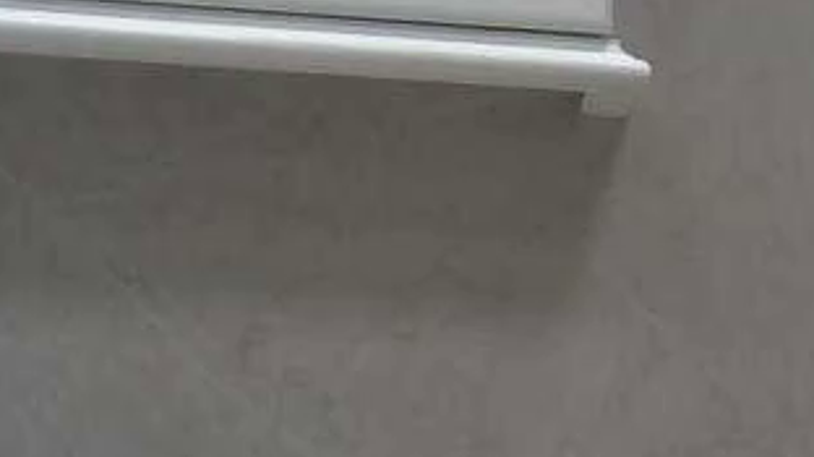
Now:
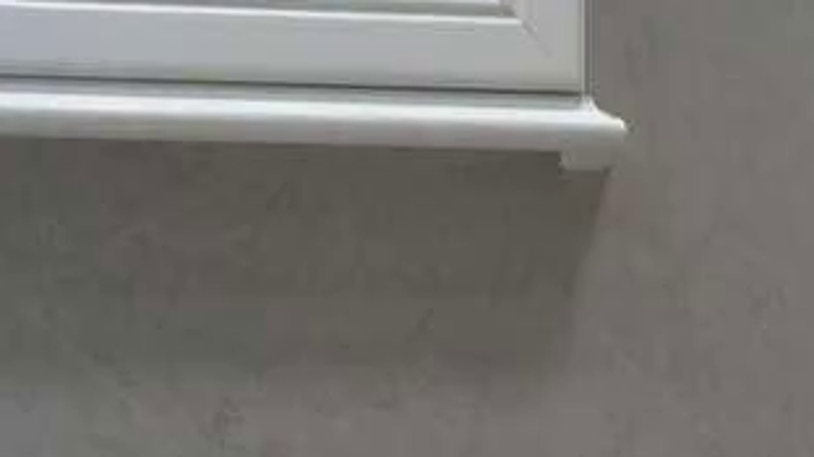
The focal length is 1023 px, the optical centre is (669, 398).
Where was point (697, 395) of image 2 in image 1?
[705, 340]
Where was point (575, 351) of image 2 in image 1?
[589, 292]
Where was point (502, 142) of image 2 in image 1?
[530, 80]
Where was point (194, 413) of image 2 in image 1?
[220, 339]
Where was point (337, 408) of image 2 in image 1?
[358, 339]
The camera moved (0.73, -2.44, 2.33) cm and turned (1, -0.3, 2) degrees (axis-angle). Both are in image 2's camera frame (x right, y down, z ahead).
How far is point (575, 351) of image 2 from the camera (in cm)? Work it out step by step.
In image 1: (589, 292)
Lens distortion: small
With the camera's turn undone = (589, 292) rotated by (-1, 0.3, -2) degrees = (591, 313)
Shift in y = 313 − 351 = -38 px
Pixels from centre = 313 − 398 = -85 px
Depth = (focal length × move down − pixels from centre × move ahead) / shift = (1023 × (-2.44) − (-85) × 2.33) / (-38) = (-2496.12 − (-198.05)) / (-38) = -2298.07 / (-38) = 60.5 cm
